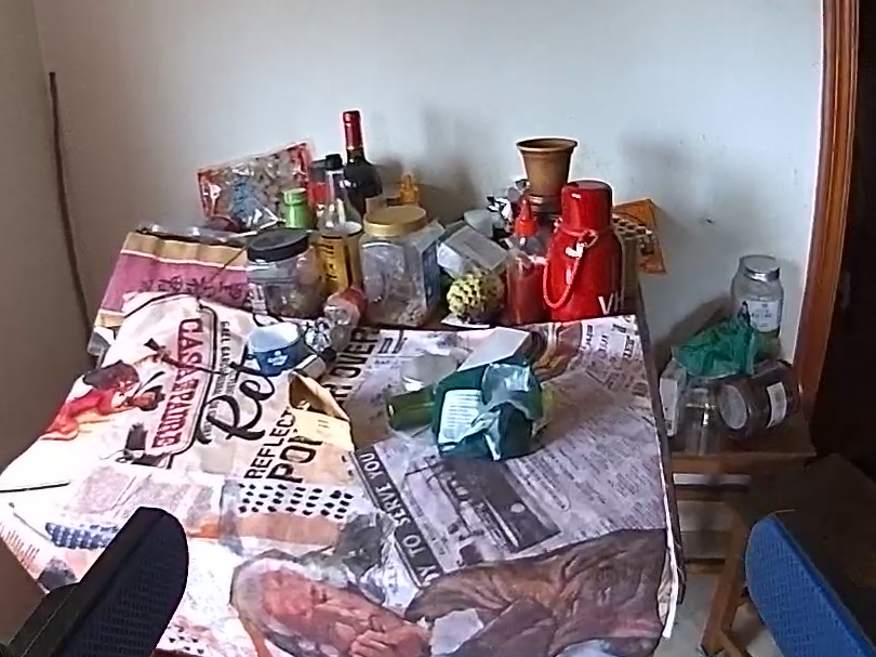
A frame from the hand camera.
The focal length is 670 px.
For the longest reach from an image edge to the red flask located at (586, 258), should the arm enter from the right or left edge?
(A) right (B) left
B
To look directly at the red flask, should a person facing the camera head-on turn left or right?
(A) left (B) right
A
